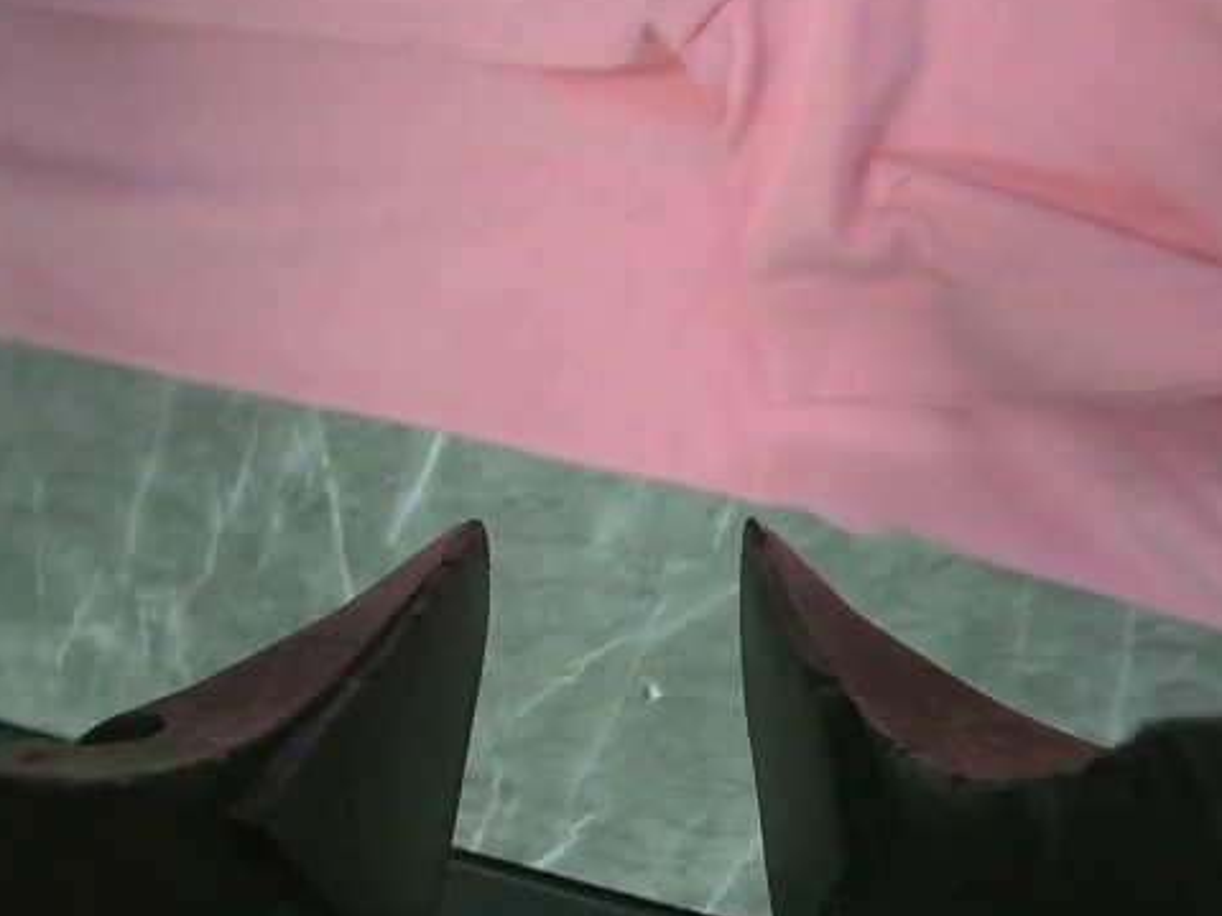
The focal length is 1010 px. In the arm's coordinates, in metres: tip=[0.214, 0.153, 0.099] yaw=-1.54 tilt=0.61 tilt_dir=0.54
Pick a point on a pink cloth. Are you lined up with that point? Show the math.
Pink cloth: at (957, 182)
Spot straight below the gripper: (755, 377)
Gap right in the picture ≈ 0.039 m
Gap up in the picture ≈ 0.045 m
Picture right, in the arm's axes = (cos(yaw), sin(yaw)) = (cos(-1.54), sin(-1.54)) = (0.031, -1.000)
Picture up, in the arm's axes = (-sin(yaw), cos(yaw)) = (1.000, 0.031)
Move = gap right × picture right + gap up × picture up = 0.039 × (0.031, -1.000) + 0.045 × (1.000, 0.031) = (0.046, -0.038) m
Target = tip + move = (0.214, 0.153) + (0.046, -0.038) = (0.260, 0.115) m
Distance to move = √(0.046² + (-0.038)²) = 0.060 m
Lined up (within 0.02 m)? 0.060 ≥ 0.02, so no
